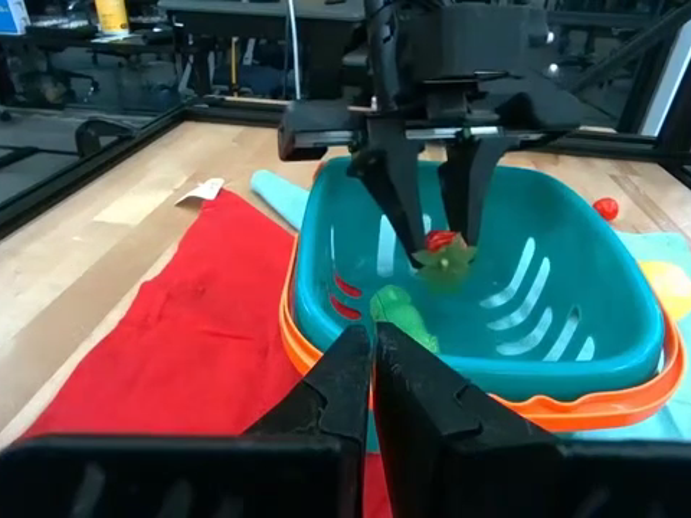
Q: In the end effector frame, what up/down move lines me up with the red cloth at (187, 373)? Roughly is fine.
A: 10 centimetres down.
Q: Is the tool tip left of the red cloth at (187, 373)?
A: No.
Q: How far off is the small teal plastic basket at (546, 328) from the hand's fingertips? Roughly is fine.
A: 22 centimetres.
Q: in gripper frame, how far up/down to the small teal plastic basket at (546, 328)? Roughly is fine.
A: 8 centimetres down.
